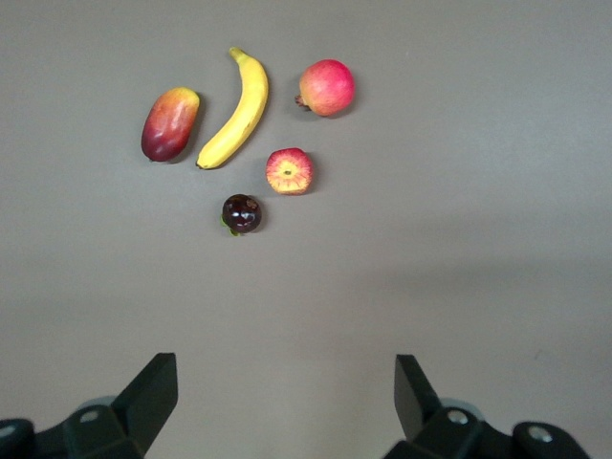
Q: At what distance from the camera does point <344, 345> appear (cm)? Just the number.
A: 62.3
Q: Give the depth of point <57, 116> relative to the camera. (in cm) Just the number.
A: 60.4
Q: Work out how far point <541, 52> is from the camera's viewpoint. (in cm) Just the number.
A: 55.1
